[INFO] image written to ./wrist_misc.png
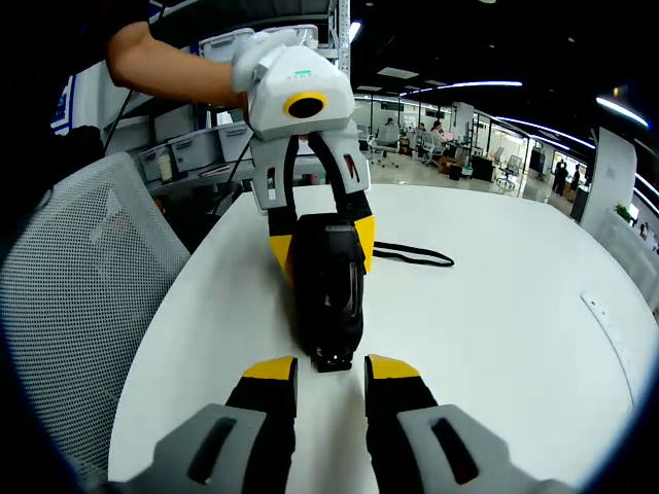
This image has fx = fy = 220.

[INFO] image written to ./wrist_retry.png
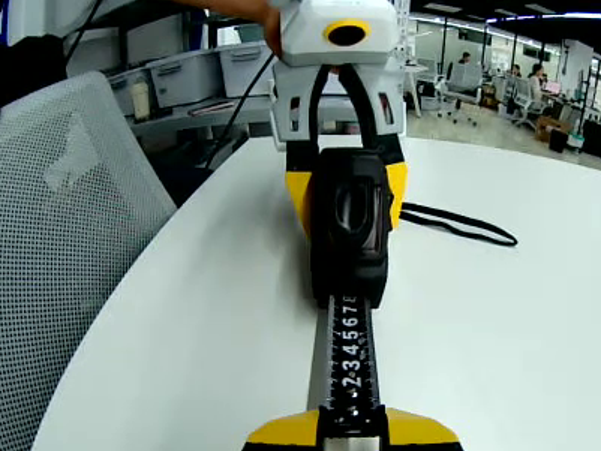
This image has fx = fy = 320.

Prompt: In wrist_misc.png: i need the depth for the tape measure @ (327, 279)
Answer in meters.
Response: Approximately 0.13 meters.

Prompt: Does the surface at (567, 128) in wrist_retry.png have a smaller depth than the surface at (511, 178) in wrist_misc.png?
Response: Yes.

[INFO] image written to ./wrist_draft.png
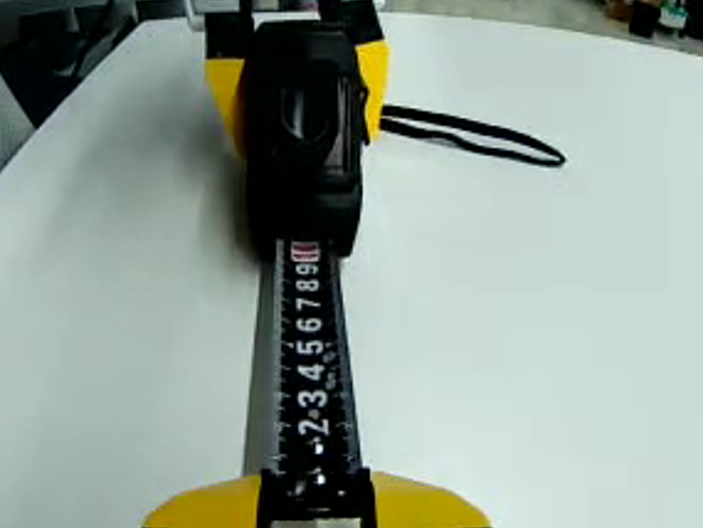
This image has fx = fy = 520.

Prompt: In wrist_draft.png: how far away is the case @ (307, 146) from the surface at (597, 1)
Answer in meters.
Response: Approximately 5.23 meters.

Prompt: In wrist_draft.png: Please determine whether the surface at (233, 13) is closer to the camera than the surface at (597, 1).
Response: Yes.

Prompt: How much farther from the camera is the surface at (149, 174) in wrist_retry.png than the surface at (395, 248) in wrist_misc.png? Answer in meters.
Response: 0.07 meters.

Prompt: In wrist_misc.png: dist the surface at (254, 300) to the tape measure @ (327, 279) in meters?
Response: Approximately 0.10 meters.

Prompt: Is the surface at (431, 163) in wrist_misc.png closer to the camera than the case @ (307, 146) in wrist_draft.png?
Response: No.

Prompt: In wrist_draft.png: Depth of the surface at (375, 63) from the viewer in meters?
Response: Approximately 0.23 meters.

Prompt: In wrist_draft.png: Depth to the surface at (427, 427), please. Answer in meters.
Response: Approximately 0.16 meters.

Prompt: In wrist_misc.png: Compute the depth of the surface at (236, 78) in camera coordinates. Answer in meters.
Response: Approximately 0.10 meters.

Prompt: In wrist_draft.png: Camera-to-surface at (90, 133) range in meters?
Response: Approximately 0.30 meters.

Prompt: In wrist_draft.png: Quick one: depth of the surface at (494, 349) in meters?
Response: Approximately 0.19 meters.

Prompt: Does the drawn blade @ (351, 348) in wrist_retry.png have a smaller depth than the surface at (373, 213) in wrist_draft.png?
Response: Yes.

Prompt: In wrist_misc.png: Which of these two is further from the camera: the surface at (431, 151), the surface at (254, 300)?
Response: The surface at (431, 151).

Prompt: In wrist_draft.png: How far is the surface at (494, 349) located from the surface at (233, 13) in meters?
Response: Approximately 0.18 meters.

